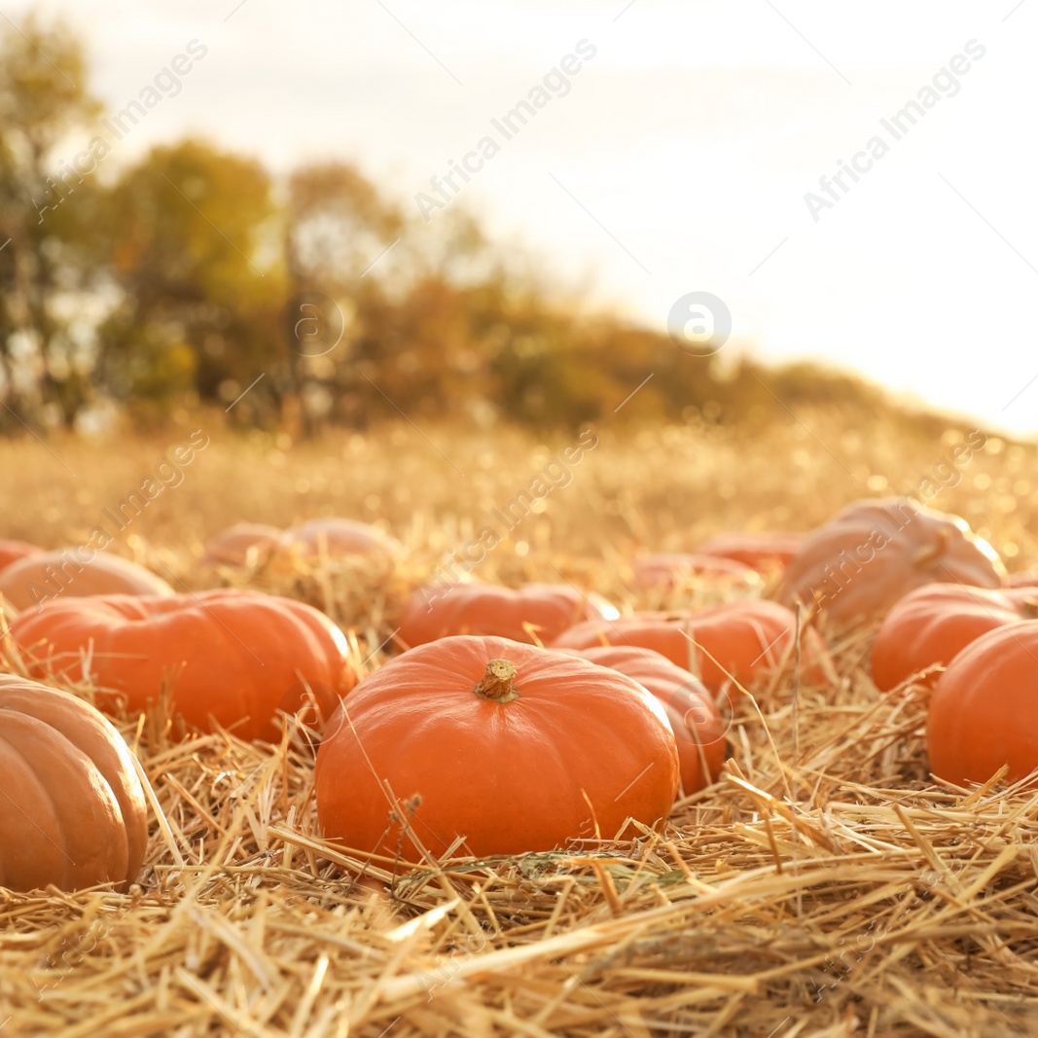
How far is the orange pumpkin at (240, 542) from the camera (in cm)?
543.4
